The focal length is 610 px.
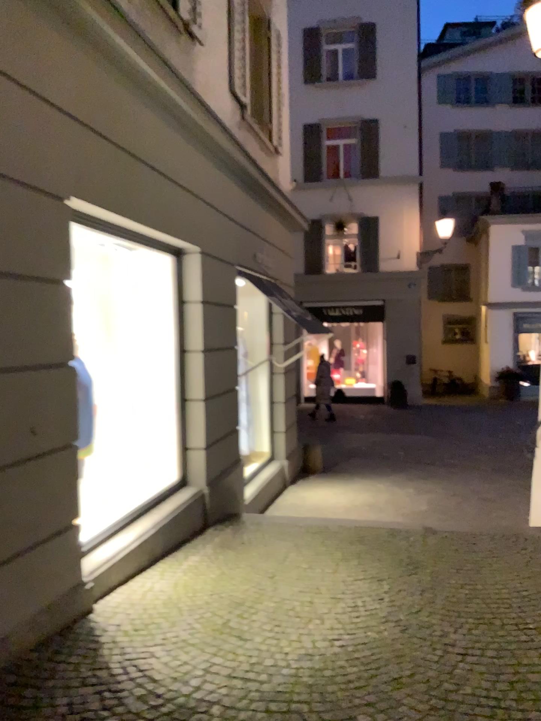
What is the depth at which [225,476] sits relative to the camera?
4996 millimetres

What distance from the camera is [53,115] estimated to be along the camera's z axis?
9.28ft

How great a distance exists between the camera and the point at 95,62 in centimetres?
320

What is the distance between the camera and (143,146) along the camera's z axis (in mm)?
3787

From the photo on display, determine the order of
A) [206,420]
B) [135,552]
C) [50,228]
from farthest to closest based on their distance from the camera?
[206,420] → [135,552] → [50,228]

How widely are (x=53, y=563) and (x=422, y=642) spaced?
1748 mm

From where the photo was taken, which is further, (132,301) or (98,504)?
(132,301)

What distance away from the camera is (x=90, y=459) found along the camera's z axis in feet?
15.5

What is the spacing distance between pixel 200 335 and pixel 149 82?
6.47 feet

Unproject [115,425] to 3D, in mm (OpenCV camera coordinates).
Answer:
(-1247, 589, 4906)

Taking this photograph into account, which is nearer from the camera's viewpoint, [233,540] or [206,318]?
[233,540]

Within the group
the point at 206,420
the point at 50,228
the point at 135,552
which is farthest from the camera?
the point at 206,420

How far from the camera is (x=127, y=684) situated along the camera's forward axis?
7.75 ft

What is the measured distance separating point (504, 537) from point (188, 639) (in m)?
2.64

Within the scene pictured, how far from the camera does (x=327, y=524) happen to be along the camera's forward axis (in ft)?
15.8

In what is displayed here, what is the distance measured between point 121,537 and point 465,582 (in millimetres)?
2024

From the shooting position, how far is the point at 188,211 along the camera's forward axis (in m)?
4.57

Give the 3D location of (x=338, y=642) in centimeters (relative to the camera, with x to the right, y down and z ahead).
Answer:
(32, 133, 278)

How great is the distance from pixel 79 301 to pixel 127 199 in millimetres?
1484

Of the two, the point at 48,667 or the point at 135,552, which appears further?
the point at 135,552

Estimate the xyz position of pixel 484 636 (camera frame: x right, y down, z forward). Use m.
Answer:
(1.02, 1.34, 2.86)

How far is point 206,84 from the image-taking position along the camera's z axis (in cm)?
474

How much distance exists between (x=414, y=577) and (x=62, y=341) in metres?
2.44
